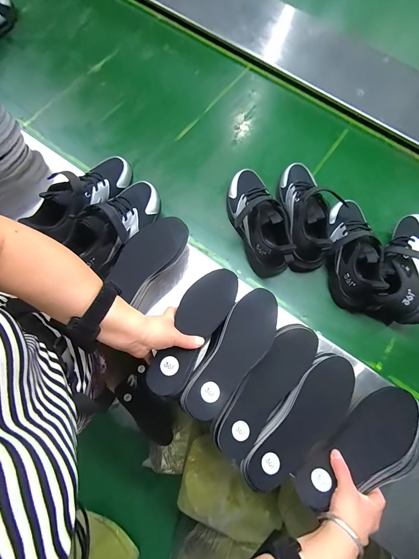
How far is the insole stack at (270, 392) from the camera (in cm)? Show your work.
Opposite edges: (308, 328), (221, 452)
Actual span across the view ≈ 25.1 cm
Span in pixels = √((308 − 221)² + (452 − 328)²) = 151 px
Focal length ≈ 250 px
Depth = focal length × actual span / span in pixels = 250 × 25.1 / 151 = 41.6 cm
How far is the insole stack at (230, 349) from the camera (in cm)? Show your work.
Opposite edges: (272, 293), (195, 419)
Actual span across the view ≈ 22.6 cm
Span in pixels = √((272 − 195)² + (419 − 293)²) = 148 px
Depth = focal length × actual span / span in pixels = 250 × 22.6 / 148 = 38.2 cm
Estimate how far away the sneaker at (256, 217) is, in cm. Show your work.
Opposite edges: (237, 172), (282, 272)
Actual span across the view ≈ 23.2 cm
Span in pixels = √((282 − 237)² + (272 − 172)²) = 110 px
Depth = focal length × actual span / span in pixels = 250 × 23.2 / 110 = 52.7 cm
